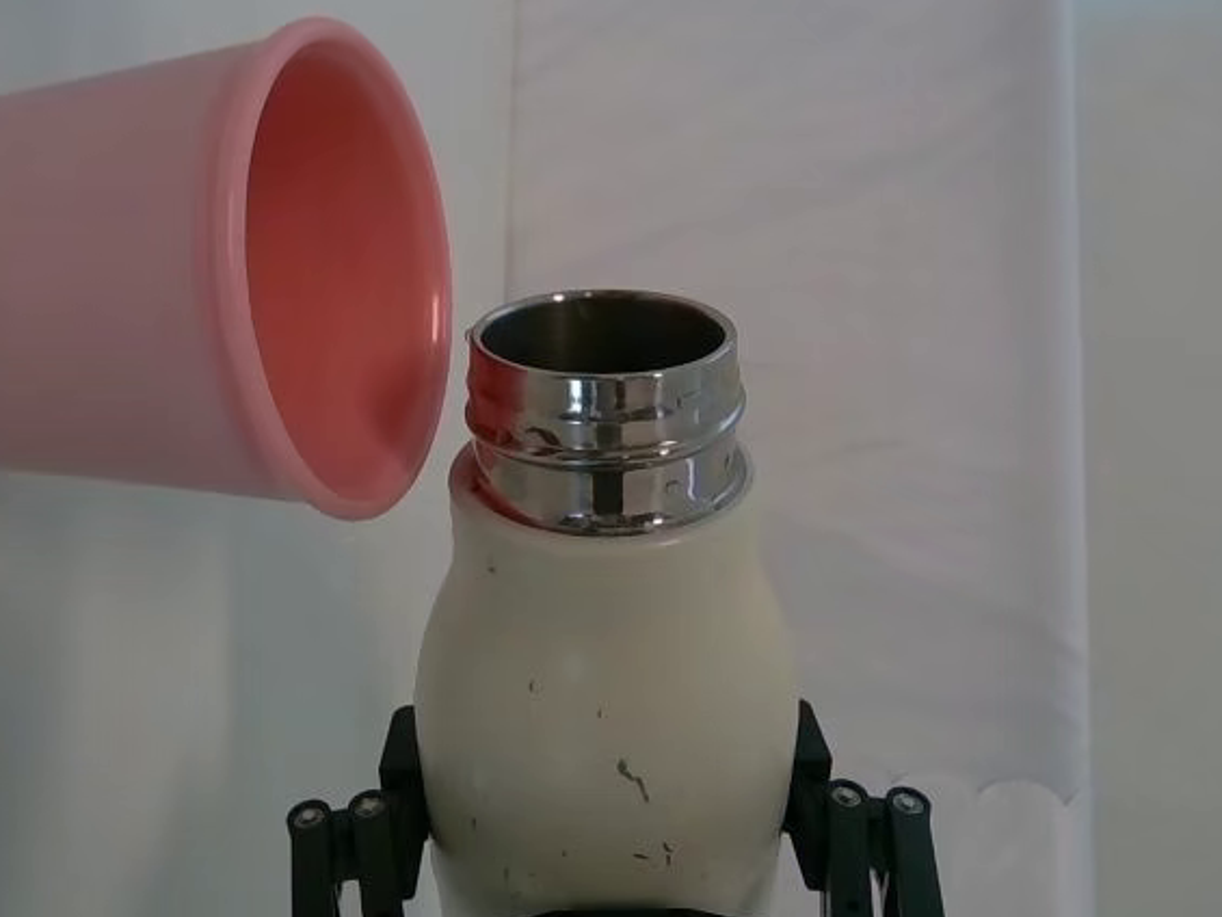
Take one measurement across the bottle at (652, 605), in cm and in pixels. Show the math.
Actual size ≈ 5.6 cm
Endpoints: (431, 617), (774, 599)
Apparent size = √((774 - 431)² + (617 - 599)²) = 343 px
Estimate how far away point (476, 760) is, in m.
0.135
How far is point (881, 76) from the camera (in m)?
0.433
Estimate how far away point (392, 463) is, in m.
0.133
